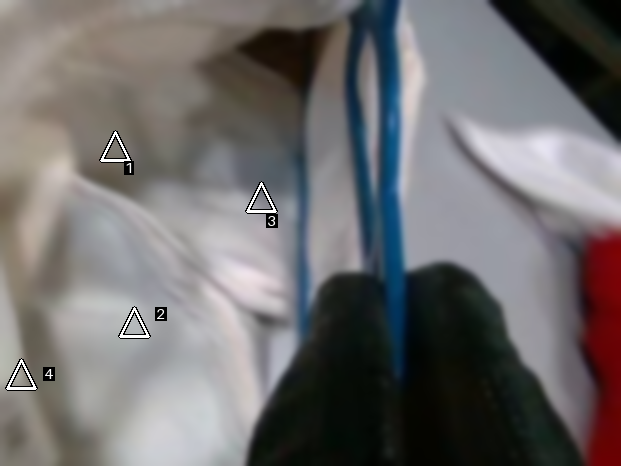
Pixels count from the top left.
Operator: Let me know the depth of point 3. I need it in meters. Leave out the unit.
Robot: 0.209
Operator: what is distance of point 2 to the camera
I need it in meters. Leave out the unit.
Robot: 0.155
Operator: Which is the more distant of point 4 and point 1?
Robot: point 1
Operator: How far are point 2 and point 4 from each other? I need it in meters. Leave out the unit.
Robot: 0.031
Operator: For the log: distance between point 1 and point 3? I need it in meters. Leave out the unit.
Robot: 0.051
